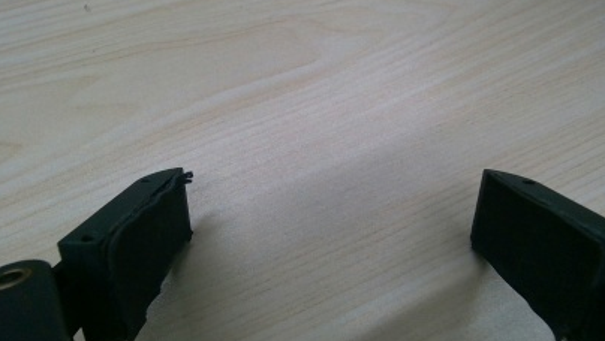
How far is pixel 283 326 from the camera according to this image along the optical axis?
0.09 m

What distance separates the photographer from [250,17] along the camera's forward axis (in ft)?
0.48

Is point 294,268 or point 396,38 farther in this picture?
point 396,38

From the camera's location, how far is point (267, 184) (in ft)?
0.35

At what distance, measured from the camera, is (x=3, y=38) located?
140 millimetres

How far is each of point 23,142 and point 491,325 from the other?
163 mm

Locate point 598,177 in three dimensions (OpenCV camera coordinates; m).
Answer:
(0.100, 0.002, 0.109)

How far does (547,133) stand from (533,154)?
12mm

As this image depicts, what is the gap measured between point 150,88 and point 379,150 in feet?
0.30

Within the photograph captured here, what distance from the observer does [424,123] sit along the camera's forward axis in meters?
0.12

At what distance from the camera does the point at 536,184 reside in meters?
0.08

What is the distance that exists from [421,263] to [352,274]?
2.1cm

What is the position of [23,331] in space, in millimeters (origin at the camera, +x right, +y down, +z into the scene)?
(-40, 23, 47)

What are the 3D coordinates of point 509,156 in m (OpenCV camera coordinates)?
(0.072, -0.005, 0.113)

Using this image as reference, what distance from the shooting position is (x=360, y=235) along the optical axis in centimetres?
10.0

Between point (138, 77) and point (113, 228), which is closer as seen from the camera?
point (113, 228)

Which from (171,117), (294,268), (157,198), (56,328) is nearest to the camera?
(56,328)

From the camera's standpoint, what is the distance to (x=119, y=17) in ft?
0.48

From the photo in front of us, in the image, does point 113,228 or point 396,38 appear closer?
point 113,228

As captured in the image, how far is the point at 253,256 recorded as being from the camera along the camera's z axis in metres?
0.10

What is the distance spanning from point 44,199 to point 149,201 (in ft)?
0.20

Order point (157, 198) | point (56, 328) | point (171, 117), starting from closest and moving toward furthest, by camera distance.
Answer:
point (56, 328)
point (157, 198)
point (171, 117)
